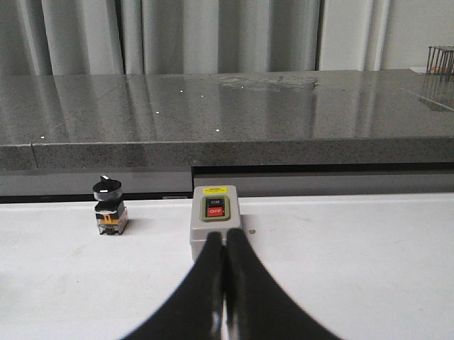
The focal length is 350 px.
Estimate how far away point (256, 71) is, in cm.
109.9
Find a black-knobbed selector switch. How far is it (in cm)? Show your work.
Position in the image: (108, 205)
Edges: (107, 176), (113, 234)
Apparent size = sqrt((113 - 107)^2 + (234 - 176)^2) = 58 px
True size: about 7.7 cm
Distance = focal length * true size / apparent size = 350 * 7.7 / 58 = 46.5 cm
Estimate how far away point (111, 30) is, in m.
1.005
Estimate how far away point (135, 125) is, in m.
0.575
